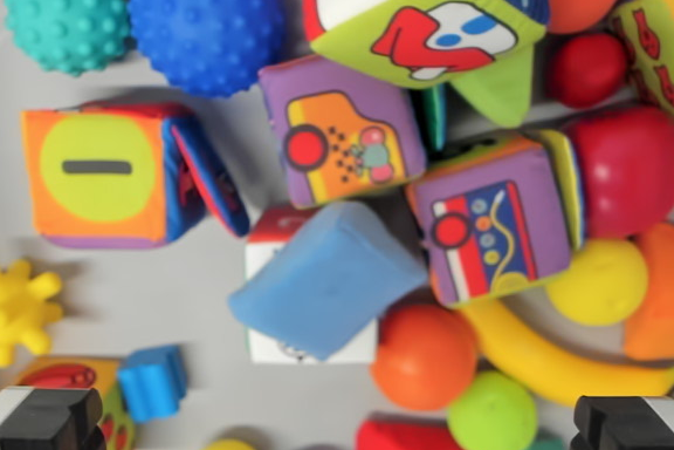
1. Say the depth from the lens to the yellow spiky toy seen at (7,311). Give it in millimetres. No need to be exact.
386 millimetres
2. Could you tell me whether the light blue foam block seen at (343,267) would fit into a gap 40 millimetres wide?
No
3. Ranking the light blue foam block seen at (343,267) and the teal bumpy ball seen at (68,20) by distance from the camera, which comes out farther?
The teal bumpy ball
